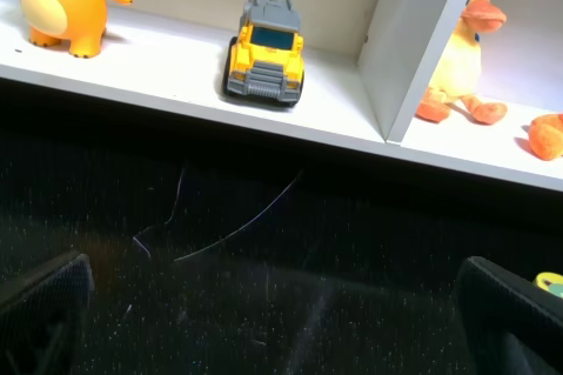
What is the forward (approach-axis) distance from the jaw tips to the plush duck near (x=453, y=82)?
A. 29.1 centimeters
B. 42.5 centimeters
A
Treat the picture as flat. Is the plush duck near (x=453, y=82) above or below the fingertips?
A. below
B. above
B
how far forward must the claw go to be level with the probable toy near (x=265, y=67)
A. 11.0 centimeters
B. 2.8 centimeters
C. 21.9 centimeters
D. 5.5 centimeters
C
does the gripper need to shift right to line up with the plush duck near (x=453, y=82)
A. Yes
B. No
A
